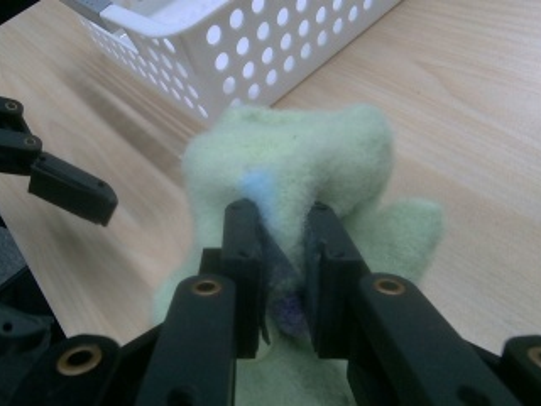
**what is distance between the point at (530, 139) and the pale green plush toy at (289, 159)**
6.2in

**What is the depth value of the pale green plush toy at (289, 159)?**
4.0in

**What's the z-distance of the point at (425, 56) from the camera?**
9.5in

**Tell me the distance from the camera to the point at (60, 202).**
6.7in

